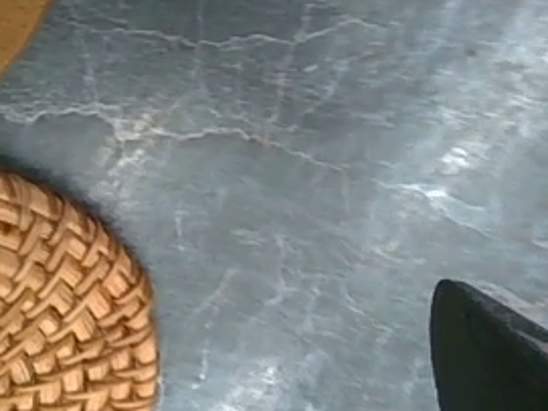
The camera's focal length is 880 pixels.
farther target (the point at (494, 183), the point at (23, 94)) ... point at (494, 183)
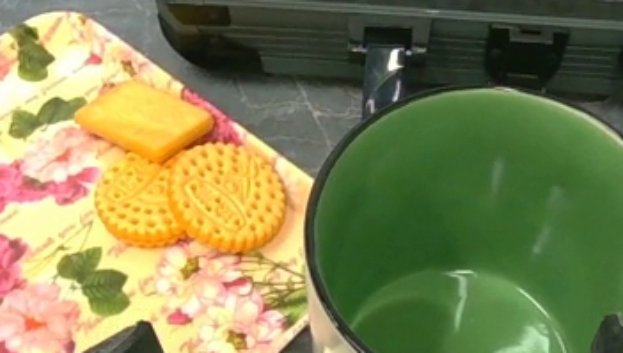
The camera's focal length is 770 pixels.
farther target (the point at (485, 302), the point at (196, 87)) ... point at (196, 87)
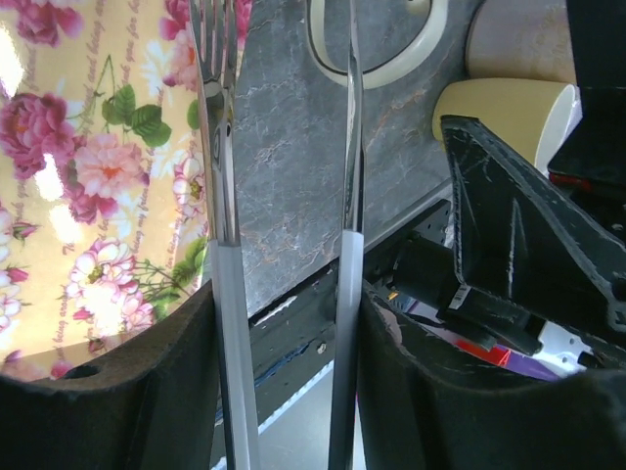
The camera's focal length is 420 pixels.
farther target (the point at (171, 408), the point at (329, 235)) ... point at (329, 235)
